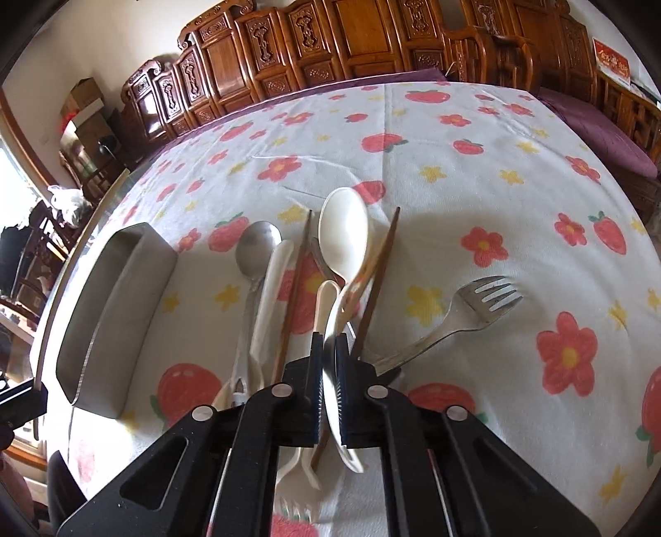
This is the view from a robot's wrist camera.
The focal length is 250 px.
The tray located at (112, 306) has a depth from the camera of 0.16 m.
The camera sees point (295, 486) at a depth of 0.11 m.
The depth at the big white spoon located at (345, 231) is 0.17 m.
In this photo, of point (393, 262) and the steel fork located at (483, 302), the one closer to the camera is the steel fork located at (483, 302).
By my estimate, the steel spoon located at (257, 248) is 0.20 m from the camera.
Looking at point (506, 267) and point (183, 221), the camera sits closer to point (506, 267).
